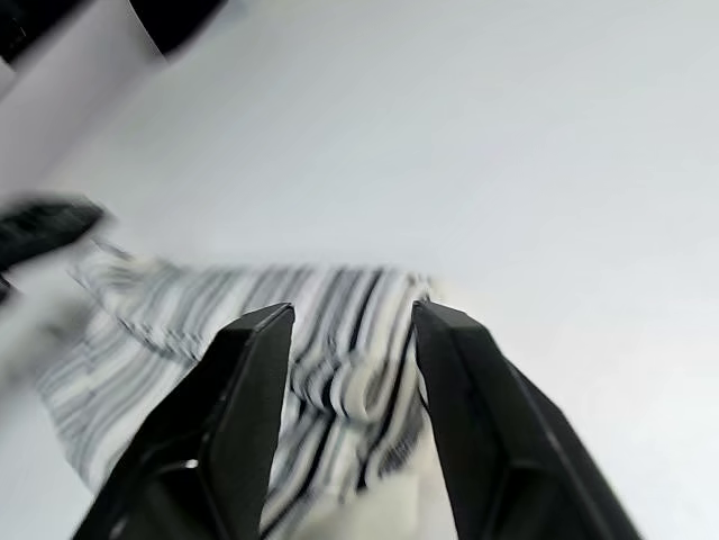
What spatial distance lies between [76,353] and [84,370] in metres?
0.035

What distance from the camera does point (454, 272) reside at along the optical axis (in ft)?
0.517

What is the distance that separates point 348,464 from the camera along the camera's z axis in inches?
5.25

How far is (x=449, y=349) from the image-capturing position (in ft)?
0.230

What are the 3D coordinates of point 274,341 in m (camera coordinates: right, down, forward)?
(-0.020, 0.012, 0.083)

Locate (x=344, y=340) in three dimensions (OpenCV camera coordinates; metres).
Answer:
(-0.007, 0.023, 0.159)

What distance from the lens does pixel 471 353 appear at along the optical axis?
67mm

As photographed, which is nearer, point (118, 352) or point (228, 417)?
point (228, 417)

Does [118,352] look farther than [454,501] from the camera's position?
Yes

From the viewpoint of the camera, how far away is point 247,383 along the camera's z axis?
6.7 cm

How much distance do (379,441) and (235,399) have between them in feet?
0.287

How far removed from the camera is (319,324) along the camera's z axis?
17.3 centimetres

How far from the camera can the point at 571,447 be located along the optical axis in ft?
0.191

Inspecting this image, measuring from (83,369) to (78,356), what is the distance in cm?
2.6

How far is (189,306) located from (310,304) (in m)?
0.115

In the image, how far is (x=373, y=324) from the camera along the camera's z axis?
15.7cm

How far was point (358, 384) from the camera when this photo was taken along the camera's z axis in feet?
0.473

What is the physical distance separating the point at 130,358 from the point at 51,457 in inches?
3.81

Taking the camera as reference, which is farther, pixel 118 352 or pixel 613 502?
pixel 118 352

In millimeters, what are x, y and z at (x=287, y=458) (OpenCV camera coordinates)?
(-31, 72, 146)

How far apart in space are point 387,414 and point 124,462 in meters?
0.097
